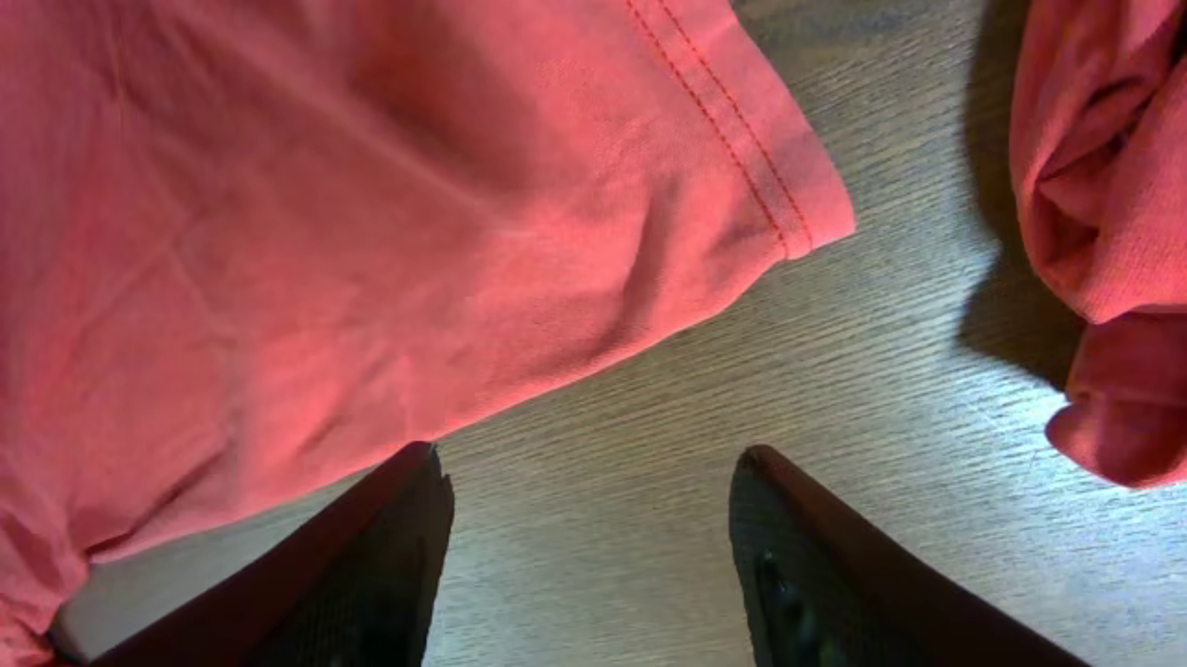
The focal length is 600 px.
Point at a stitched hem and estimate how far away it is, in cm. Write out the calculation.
Position in the image: (727, 76)
Edges: (715, 131), (784, 87)
Apparent span = √((784 - 715)² + (131 - 87)²) = 82 px
Actual span ≈ 2.0 cm
Distance from the camera = focal length × actual span / apparent span = 600 × 2.0 / 82 = 14.6 cm
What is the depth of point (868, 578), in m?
0.061
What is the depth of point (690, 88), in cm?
15.4
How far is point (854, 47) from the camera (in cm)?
14.4
